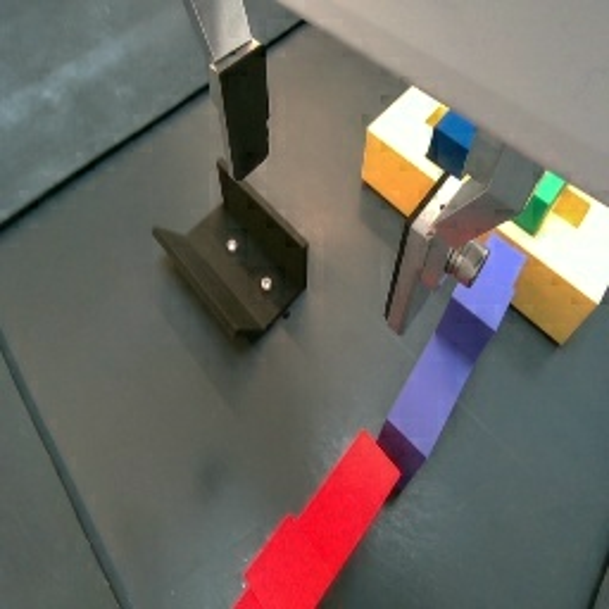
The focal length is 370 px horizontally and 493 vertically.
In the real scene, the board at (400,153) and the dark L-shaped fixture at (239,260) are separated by 17.6 centimeters, point to point.
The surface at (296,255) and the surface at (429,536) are 19.7 centimeters apart.
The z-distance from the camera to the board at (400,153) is 36.0 centimeters.
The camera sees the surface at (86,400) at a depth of 31.1 centimeters.
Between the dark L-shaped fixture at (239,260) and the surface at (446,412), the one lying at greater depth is the dark L-shaped fixture at (239,260).
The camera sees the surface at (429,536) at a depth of 26.7 centimeters.
